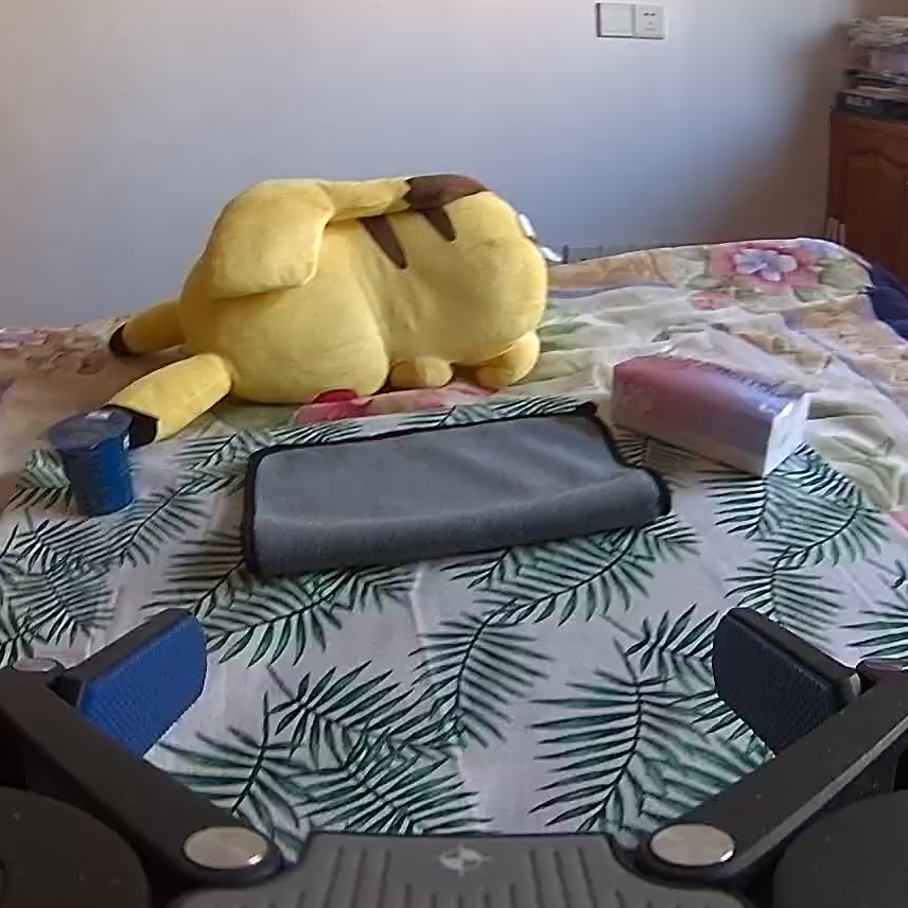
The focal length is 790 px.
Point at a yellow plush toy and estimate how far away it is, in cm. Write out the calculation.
Pixel: (318, 289)
Edges: (305, 180), (338, 390)
Size in the image = √((338 - 305)² + (390 - 180)²) = 213 px
True size ≈ 20.9 cm
Depth = focal length × true size / size in the image = 790 × 20.9 / 213 = 77.5 cm
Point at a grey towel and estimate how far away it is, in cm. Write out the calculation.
Pixel: (489, 485)
Edges: (244, 517), (630, 466)
Size in the image = √((630 - 244)² + (517 - 466)²) = 389 px
True size ≈ 27.7 cm
Depth = focal length × true size / size in the image = 790 × 27.7 / 389 = 56.3 cm
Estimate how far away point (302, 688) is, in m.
0.393
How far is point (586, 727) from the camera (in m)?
0.367
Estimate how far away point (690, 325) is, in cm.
92.0
